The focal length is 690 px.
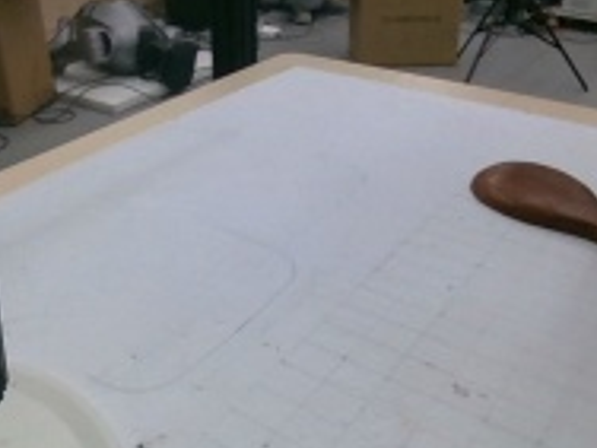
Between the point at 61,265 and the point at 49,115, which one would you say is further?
the point at 49,115

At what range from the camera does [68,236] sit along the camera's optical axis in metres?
0.43

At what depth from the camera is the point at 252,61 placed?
1.61 m

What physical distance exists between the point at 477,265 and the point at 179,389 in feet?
0.64

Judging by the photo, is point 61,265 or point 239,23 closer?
point 61,265

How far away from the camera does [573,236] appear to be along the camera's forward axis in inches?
17.59

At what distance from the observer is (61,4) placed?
3013 millimetres

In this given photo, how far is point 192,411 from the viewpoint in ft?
1.00

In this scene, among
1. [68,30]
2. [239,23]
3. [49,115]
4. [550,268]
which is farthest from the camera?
[68,30]

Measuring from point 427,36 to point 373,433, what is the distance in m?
2.74

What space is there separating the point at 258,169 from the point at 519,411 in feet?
0.91

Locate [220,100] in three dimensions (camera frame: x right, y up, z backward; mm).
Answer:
(-76, 119, -660)

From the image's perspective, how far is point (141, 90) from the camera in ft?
8.17

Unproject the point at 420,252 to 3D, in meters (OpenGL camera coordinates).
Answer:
(0.074, -0.017, -0.425)

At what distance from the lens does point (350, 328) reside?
0.36 meters

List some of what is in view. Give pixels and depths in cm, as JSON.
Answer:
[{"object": "spoon", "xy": [557, 201], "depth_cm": 45.8}]

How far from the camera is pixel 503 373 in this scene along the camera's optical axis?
333 millimetres

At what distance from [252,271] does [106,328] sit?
0.299 feet
